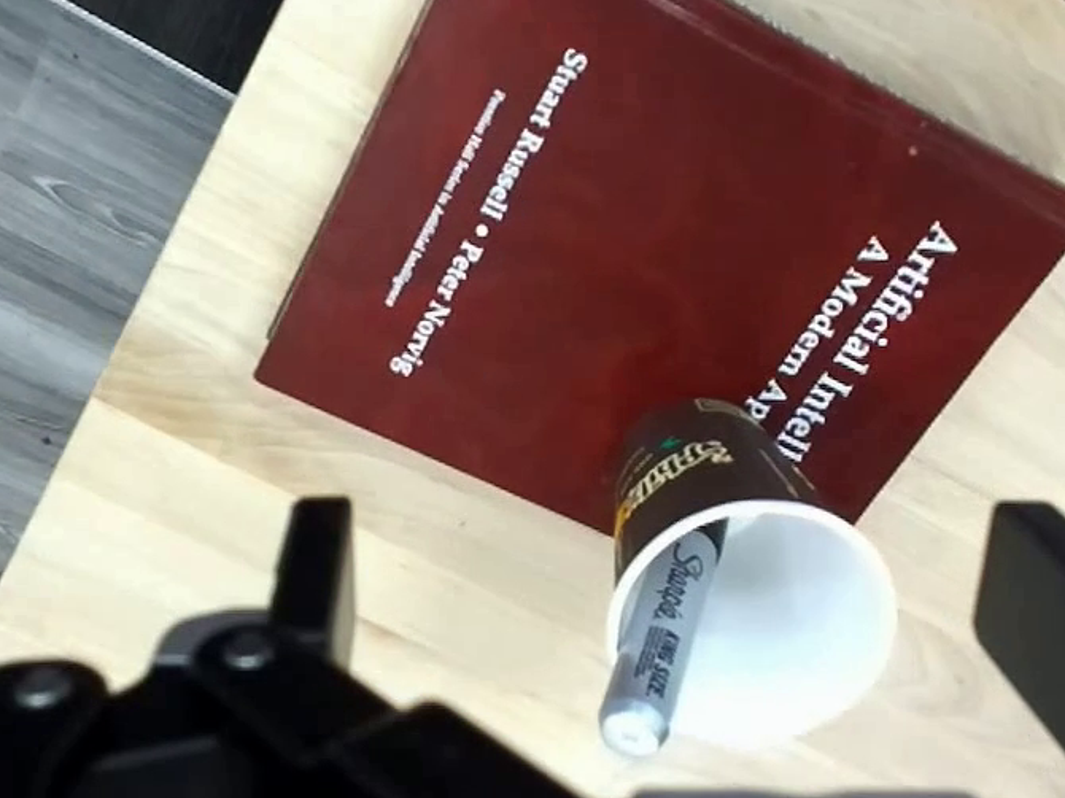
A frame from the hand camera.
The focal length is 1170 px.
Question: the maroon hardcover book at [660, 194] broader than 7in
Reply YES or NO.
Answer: YES

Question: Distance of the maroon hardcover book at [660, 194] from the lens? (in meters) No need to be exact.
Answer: 0.41

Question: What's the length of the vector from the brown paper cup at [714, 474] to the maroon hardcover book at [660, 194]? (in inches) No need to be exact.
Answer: 4

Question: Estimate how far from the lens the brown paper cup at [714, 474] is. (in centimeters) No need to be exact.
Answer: 37

